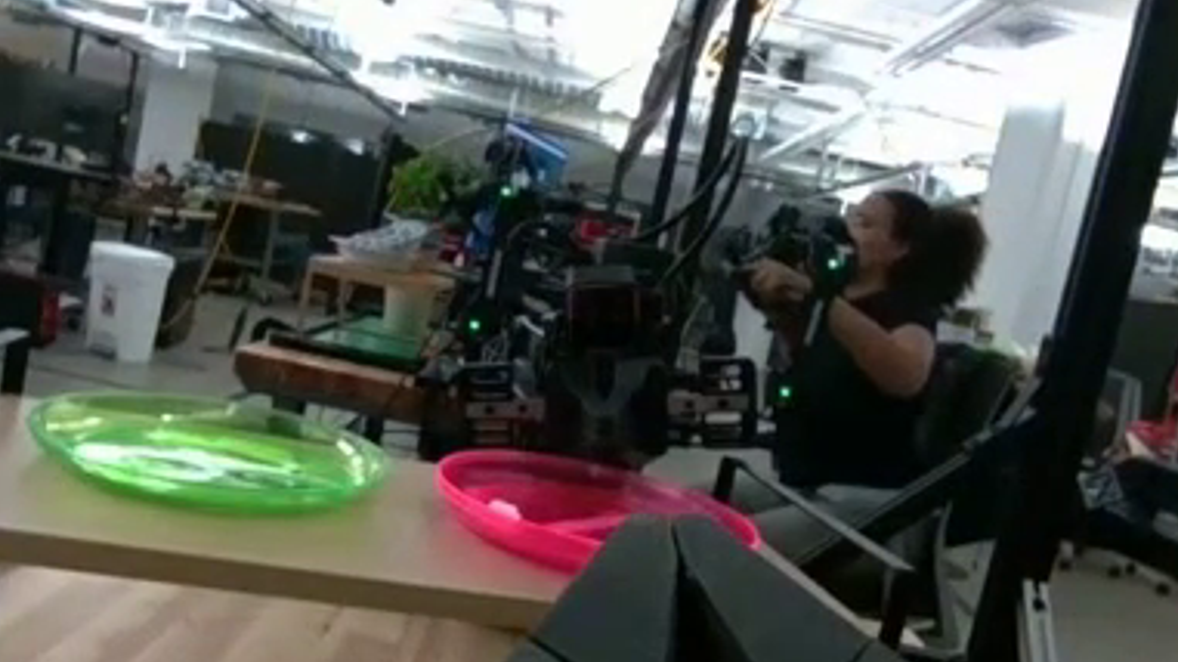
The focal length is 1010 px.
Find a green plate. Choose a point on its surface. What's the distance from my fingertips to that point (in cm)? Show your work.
Where the fingertips would meet: pixel (681, 561), depth: about 11.0 cm
Green plate: pixel (227, 456), depth: about 45.6 cm
Ahead = object depth - fingertip depth = 45.6 - 11.0 = 34.6 cm
Right of the fingertips: about -17.5 cm
Down from the fingertips: about 1.3 cm
Total distance = sqrt(ahead^2 + right^2 + down^2) = sqrt(34.6^2 + (-17.5)^2 + 1.3^2) = 38.8 cm
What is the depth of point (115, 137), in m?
5.150
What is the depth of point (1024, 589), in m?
0.758
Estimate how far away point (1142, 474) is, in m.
0.894
